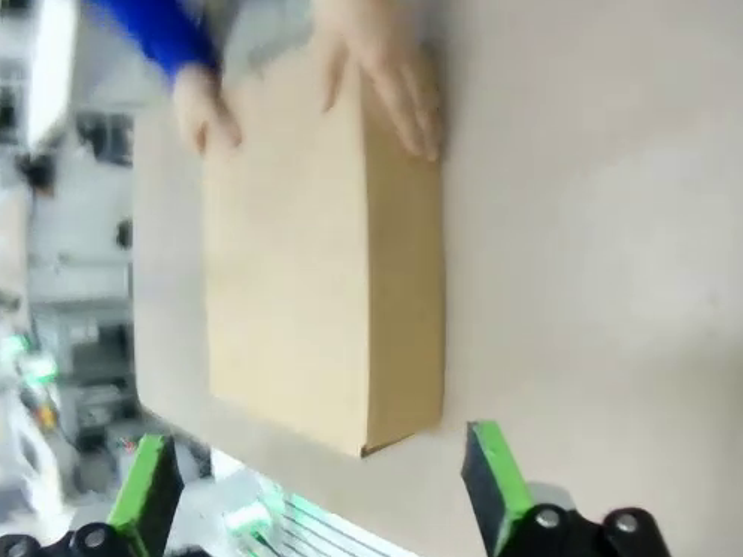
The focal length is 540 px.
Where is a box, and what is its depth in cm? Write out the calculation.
Pixel: (323, 218)
Endpoints: (317, 68), (330, 446)
Apparent size = √((330 − 317)² + (446 − 68)²) = 378 px
Actual size ≈ 32.2 cm
Depth = focal length × actual size ÷ apparent size = 540 × 32.2 ÷ 378 = 46.0 cm
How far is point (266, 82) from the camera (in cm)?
51.1
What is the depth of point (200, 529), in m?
0.861
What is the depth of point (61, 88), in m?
1.594
